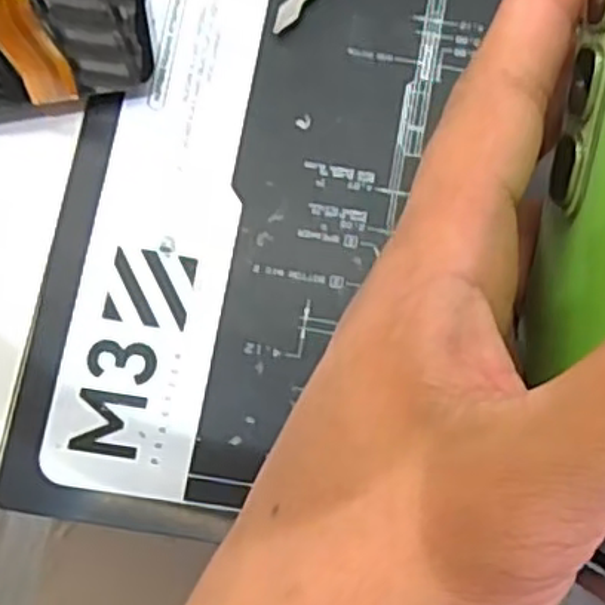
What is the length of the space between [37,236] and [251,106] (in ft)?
0.253

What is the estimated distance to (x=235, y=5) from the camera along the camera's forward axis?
28.3 centimetres

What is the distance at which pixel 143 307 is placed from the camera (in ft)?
0.850

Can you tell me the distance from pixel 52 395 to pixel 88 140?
80 mm

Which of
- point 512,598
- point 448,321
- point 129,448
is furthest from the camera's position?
point 129,448

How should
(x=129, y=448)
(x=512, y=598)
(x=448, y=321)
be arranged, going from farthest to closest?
(x=129, y=448) > (x=448, y=321) > (x=512, y=598)

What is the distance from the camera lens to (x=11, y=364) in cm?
26.0

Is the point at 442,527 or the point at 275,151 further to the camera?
the point at 275,151

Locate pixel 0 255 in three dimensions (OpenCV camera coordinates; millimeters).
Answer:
(-90, -13, 269)

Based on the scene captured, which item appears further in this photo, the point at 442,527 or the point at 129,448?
the point at 129,448

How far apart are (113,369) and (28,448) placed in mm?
33

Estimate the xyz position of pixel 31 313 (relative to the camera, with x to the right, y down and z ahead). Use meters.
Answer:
(-0.080, 0.004, 0.265)

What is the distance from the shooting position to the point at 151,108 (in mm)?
277

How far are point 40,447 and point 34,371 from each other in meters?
0.023

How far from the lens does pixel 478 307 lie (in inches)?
5.87

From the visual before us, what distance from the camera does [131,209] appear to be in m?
0.268

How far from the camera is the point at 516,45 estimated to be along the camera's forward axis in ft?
0.555

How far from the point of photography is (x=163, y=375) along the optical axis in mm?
254

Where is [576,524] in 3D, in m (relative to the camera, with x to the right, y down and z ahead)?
(0.041, 0.033, 0.118)

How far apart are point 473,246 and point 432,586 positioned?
0.063 meters

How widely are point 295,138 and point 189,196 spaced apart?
38mm

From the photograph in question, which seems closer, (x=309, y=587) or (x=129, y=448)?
(x=309, y=587)

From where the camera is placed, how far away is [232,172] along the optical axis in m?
0.271
